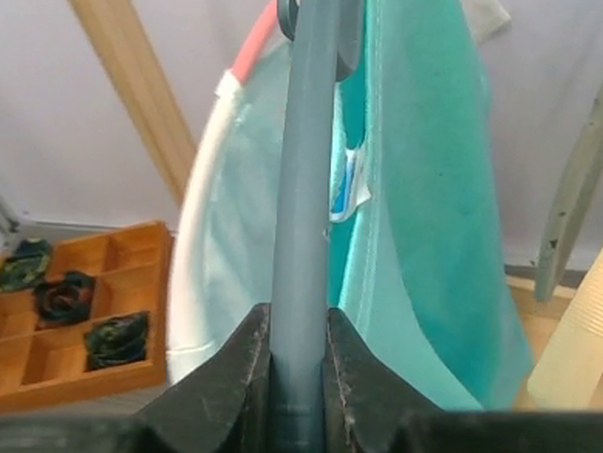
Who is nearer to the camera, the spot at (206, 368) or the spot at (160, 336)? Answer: spot at (206, 368)
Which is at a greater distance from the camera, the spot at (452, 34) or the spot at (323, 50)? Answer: spot at (452, 34)
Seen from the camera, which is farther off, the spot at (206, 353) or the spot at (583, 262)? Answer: spot at (583, 262)
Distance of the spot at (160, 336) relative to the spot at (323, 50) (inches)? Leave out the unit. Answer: 27.5
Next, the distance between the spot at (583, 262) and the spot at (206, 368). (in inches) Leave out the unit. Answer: 30.9
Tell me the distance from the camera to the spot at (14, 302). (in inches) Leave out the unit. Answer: 34.1
